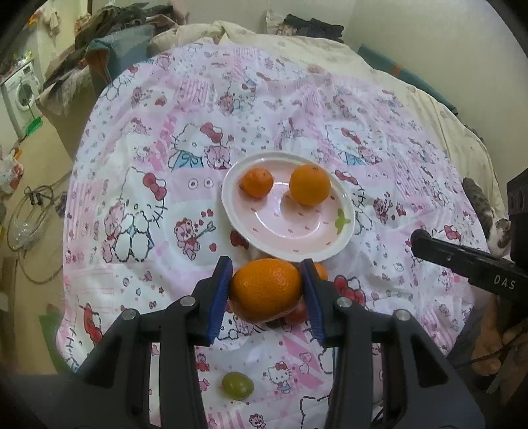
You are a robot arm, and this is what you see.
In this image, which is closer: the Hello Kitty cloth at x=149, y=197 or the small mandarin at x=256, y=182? the Hello Kitty cloth
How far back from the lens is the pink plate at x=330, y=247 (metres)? 0.253 metres
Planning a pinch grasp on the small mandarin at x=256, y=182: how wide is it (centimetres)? 4.5 centimetres
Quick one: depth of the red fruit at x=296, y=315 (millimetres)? 198 millimetres
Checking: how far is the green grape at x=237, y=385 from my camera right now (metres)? 0.137 metres
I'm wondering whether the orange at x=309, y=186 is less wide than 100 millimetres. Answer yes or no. yes
